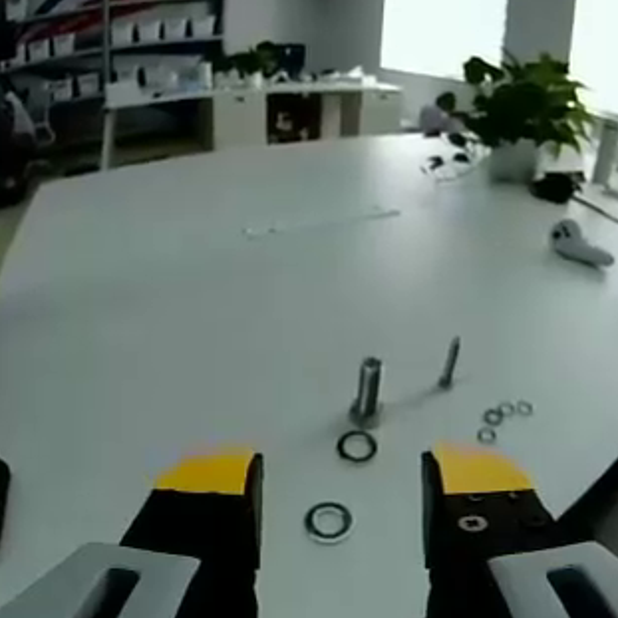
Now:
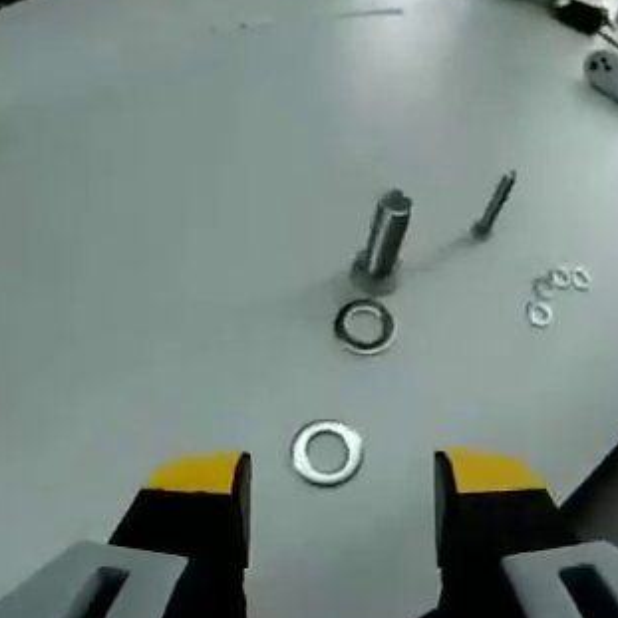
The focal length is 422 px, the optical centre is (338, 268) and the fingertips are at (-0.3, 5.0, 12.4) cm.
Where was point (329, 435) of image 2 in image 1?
[331, 513]
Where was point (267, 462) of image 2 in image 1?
[283, 528]
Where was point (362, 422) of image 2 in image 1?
[355, 506]
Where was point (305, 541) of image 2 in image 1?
[311, 578]
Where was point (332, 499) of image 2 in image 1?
[334, 553]
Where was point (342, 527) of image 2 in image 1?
[341, 571]
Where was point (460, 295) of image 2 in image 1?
[426, 426]
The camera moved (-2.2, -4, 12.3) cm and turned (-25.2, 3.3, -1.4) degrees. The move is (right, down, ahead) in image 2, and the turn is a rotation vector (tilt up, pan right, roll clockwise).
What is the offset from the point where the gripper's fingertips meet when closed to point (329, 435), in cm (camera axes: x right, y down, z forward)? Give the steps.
Same point in image 1: (331, 513)
Lens distortion: too large to triangulate
Depth ≈ 20.9 cm
Right of the camera ≈ -0.5 cm
Down from the camera ≈ 8.7 cm
From the fingertips = (right, down, depth) - fingertips = (-0.5, 8.7, 20.9) - (-0.3, 5.0, 12.4) = (-0.2, 3.7, 8.5) cm
Would closing now pinch that exact spot? no
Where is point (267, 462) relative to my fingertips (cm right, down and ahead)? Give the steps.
Same point in image 1: (283, 528)
Lens distortion: too large to triangulate
Depth ≈ 19.8 cm
Right of the camera ≈ -3.6 cm
Down from the camera ≈ 9.9 cm
From the fingertips = (right, down, depth) - fingertips = (-3.6, 9.9, 19.8) - (-0.3, 5.0, 12.4) = (-3.3, 4.9, 7.4) cm
Would closing now pinch that exact spot? no
